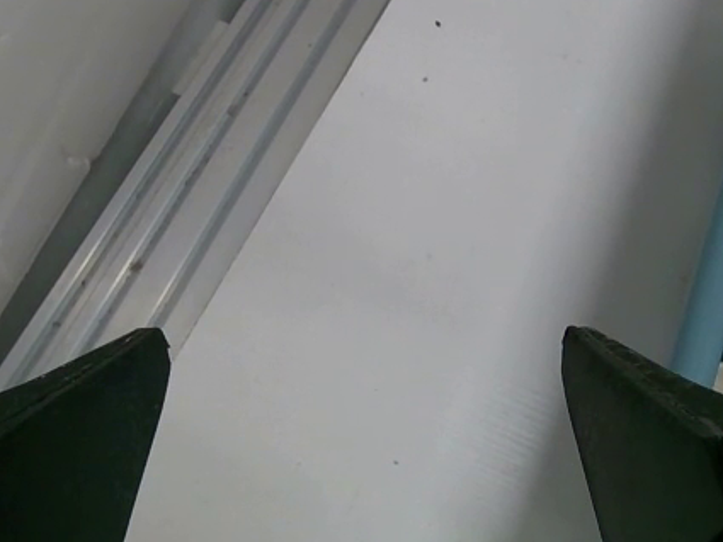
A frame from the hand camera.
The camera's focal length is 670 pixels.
> Would you say the spot at pixel [710, 318] lies more than 50 cm from where the camera is? Return a boolean.
false
> Is it the case that the spot at pixel [569, 31] lies farther from the camera than the spot at pixel [455, 483]? Return a boolean.
true
> What depth would a depth sensor at the camera report for the spot at pixel [237, 282] in cm? Round it. Number only.
39
